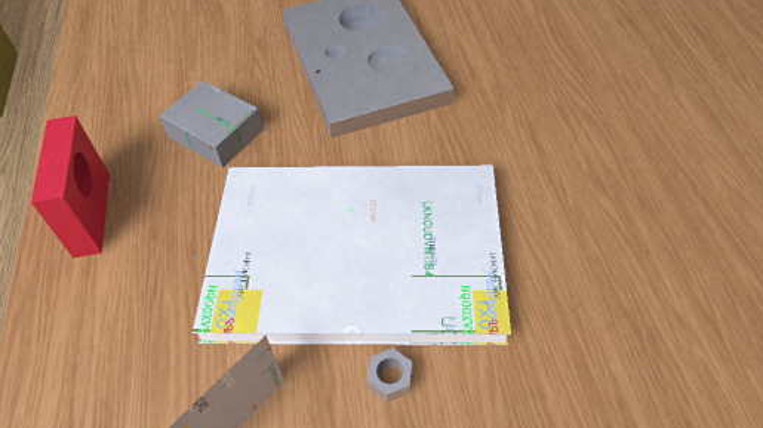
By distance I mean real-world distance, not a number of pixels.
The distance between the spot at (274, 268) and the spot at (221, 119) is 6 inches.
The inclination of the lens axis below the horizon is 54 deg.
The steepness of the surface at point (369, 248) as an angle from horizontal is 0 deg.
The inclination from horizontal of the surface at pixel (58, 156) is 0 deg.
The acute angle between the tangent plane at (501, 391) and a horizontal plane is 0 deg.
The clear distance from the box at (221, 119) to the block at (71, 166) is 2 inches.
